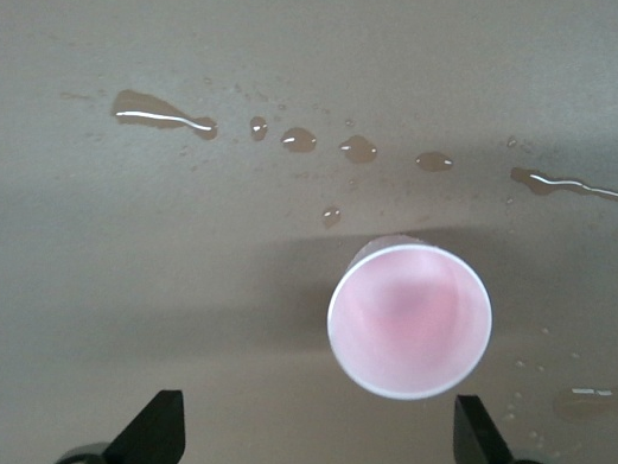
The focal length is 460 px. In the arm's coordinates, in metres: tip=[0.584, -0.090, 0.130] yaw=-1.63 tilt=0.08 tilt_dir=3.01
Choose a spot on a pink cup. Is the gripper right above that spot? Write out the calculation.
Pink cup: pixel (409, 319)
Where the gripper would land: (328, 354)
Error right in the image ~ 0.049 m
Error up in the image ~ -0.007 m (measured in the arm's xy plane; from this camera angle, the point appears above the landing spot)
Image right, in the arm's axes = (cos(yaw), sin(yaw)) = (cos(-1.63), sin(-1.63)) = (-0.059, -0.998)
Image up, in the arm's axes = (-sin(yaw), cos(yaw)) = (0.998, -0.059)
Move = error right * image right + error up * image up = 0.049 * (-0.059, -0.998) + (-0.007) * (0.998, -0.059) = (-0.010, -0.048) m
Goal = tip + move = (0.584, -0.090) + (-0.010, -0.048) = (0.574, -0.138) m
Distance to move = sqrt((-0.010)**2 + (-0.048)**2) = 0.049 m
Lined up (within 0.02 m)? 0.049 >= 0.02, so no
